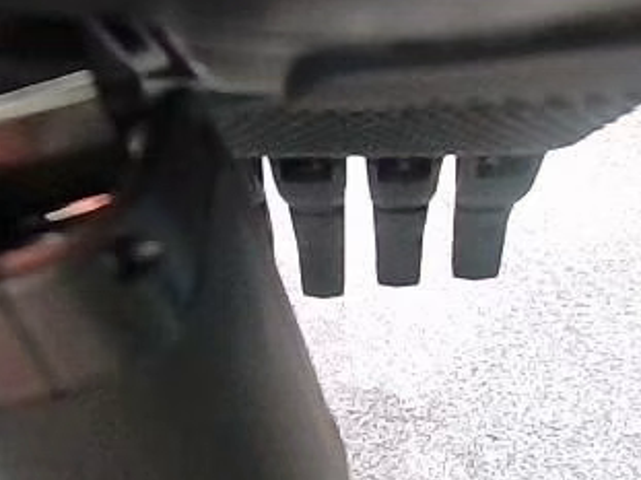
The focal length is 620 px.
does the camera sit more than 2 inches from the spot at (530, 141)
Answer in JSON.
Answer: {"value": true}
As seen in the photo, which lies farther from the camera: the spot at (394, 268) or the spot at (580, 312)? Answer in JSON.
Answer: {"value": "spot at (580, 312)"}
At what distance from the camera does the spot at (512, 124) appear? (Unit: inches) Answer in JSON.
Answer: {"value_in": 3.0}
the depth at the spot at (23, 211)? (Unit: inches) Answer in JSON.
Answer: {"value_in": 2.6}
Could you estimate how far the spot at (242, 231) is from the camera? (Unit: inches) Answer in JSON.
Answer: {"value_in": 2.6}
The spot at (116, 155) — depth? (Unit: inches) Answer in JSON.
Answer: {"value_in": 2.5}
